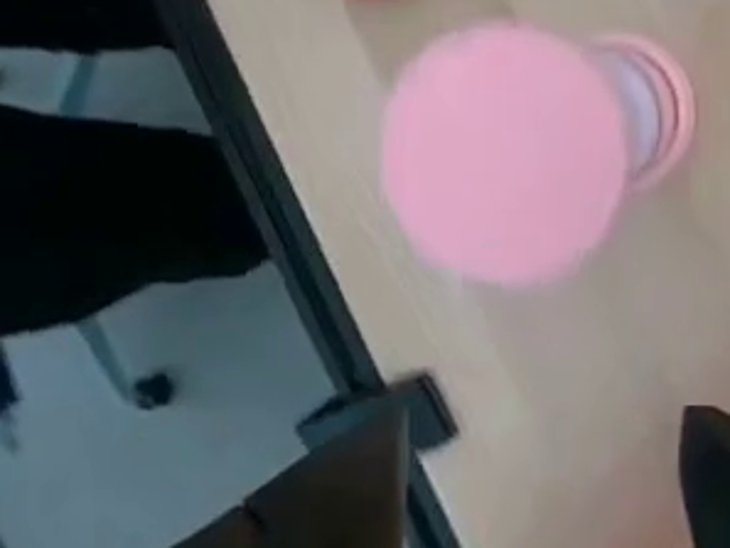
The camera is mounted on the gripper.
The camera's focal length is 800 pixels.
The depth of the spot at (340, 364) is 28 cm.
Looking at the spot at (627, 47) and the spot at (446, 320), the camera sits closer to the spot at (627, 47).
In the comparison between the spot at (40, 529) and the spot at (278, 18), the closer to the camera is the spot at (278, 18).
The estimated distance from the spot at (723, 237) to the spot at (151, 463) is 139 cm.
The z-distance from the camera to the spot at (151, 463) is 147 cm.
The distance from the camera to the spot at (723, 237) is 21 cm.
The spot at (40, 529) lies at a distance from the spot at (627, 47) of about 171 cm.
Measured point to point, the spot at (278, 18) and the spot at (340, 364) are 11 cm apart.
